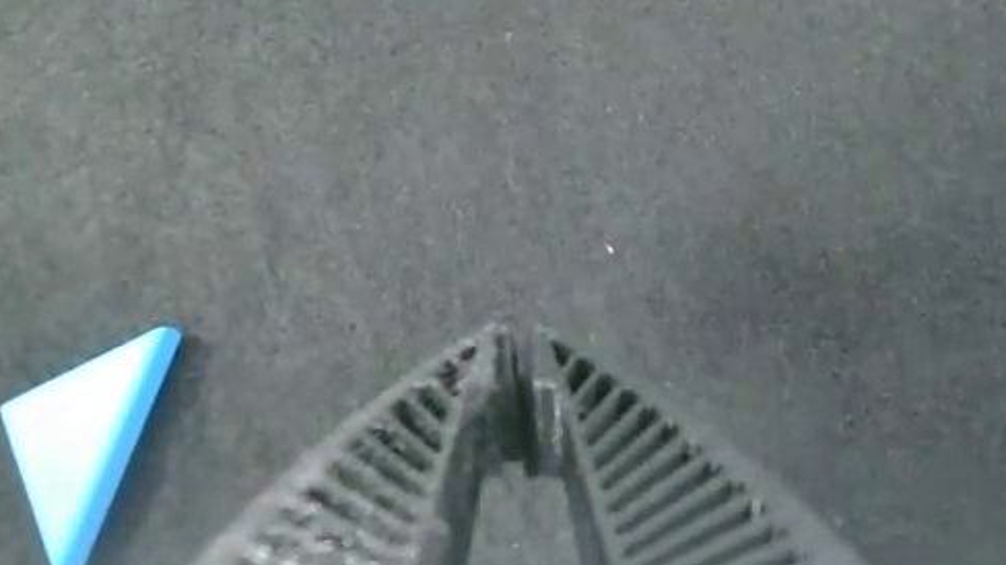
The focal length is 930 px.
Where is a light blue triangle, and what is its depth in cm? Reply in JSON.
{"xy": [87, 440], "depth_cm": 17.3}
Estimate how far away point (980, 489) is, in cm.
16.9
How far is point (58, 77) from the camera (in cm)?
19.8
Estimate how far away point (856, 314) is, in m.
0.18
